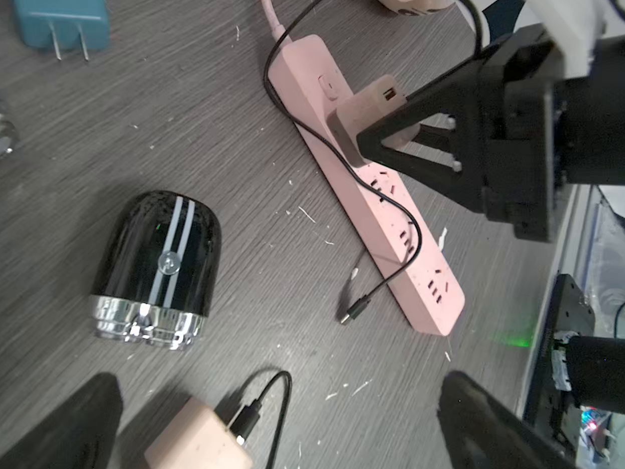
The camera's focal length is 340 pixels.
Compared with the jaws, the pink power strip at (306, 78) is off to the right.
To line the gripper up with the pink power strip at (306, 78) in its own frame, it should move 1 inch right and 2 inches up.
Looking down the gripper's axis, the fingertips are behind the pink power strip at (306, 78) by 8 inches.
